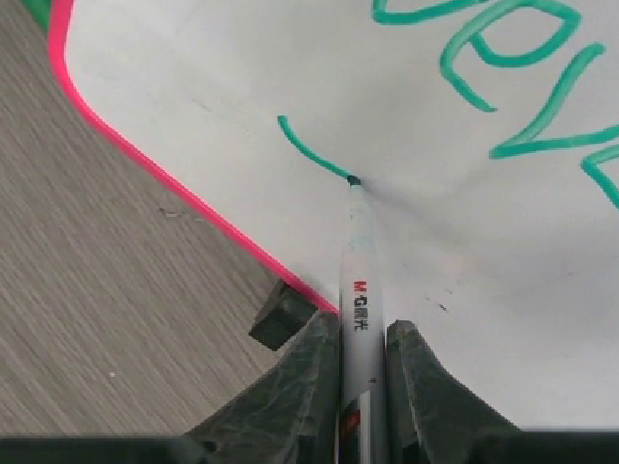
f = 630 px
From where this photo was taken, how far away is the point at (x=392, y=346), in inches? 4.8
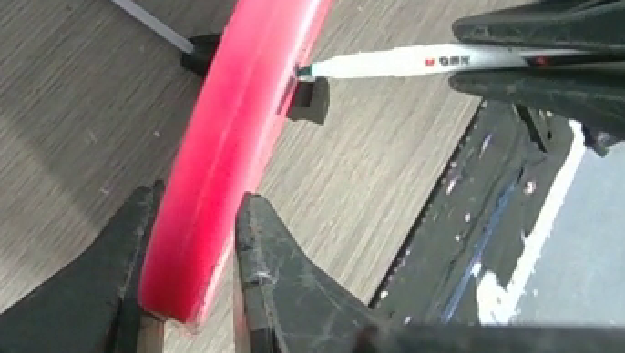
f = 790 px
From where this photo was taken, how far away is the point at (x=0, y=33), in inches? 10.6
